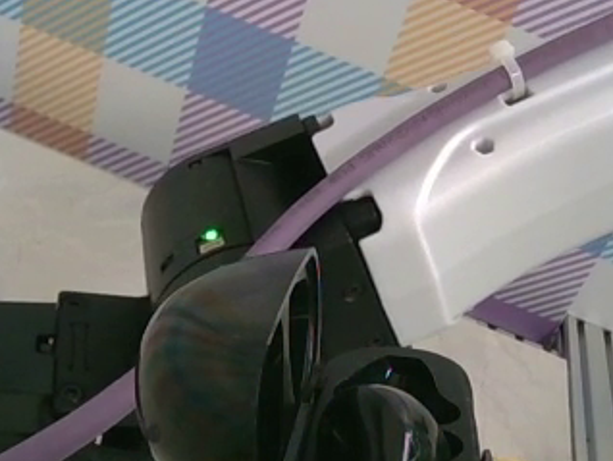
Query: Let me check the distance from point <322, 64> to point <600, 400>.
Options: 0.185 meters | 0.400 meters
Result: 0.400 meters
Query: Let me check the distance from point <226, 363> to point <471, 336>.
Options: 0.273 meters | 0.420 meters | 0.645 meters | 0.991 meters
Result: 0.645 meters
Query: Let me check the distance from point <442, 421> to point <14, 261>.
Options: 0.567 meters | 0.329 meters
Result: 0.567 meters
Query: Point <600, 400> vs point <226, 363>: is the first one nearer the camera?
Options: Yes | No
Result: No
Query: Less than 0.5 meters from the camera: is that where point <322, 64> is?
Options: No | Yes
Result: No
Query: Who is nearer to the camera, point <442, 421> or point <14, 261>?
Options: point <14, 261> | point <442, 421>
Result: point <442, 421>
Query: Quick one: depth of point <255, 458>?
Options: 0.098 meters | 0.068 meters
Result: 0.068 meters
